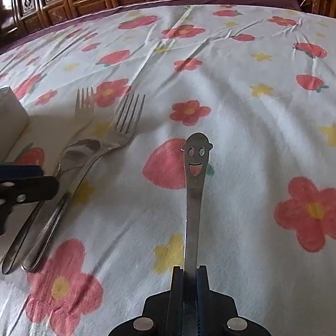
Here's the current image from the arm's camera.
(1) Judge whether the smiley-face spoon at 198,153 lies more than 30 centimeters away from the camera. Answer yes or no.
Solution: no
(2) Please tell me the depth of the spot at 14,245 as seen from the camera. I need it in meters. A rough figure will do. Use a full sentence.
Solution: The z-distance from the camera to the spot at 14,245 is 0.18 meters.
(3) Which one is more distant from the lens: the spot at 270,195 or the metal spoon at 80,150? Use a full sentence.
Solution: Of the spot at 270,195 and the metal spoon at 80,150, the one with the larger depth is the metal spoon at 80,150.
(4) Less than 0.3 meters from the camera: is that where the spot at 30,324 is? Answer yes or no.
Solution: yes
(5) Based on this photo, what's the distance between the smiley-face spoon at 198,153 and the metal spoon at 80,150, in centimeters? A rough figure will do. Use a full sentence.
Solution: The direct distance between the smiley-face spoon at 198,153 and the metal spoon at 80,150 works out to 12 centimeters.
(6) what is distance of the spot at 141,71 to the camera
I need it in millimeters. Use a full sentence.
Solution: Along the camera's viewing axis, the spot at 141,71 is 296 millimeters out.
